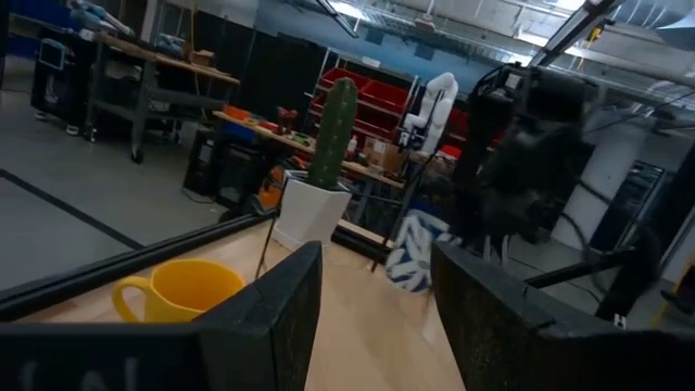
(1) how far forward must the claw go to be level with the patterned mug
[millimetres] Use a full sentence.
Solution: Moving straight along its axis, the tool tip reaches the level of the patterned mug after 366 mm.
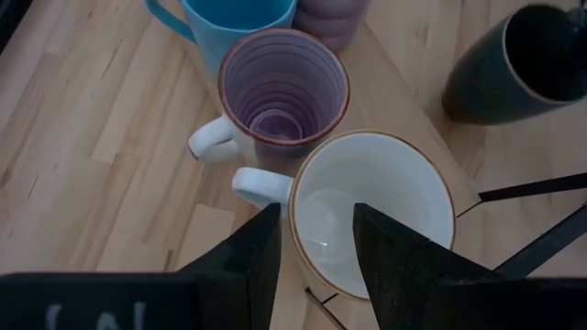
(2) how far forward must the claw go to be level with the handle seen at 261,186
[millimetres] Use a full sentence.
Solution: Moving straight along its axis, the tool tip reaches the level of the handle seen at 261,186 after 65 mm.
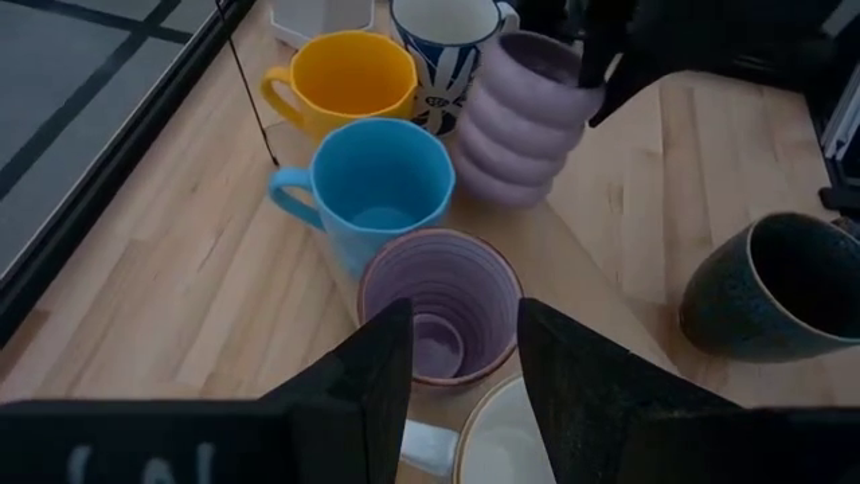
(3) how far forward must the claw go to be level with the purple mug seen at 441,308
[millimetres] Use a full sentence.
Solution: Moving straight along its axis, the tool tip reaches the level of the purple mug seen at 441,308 after 175 mm.
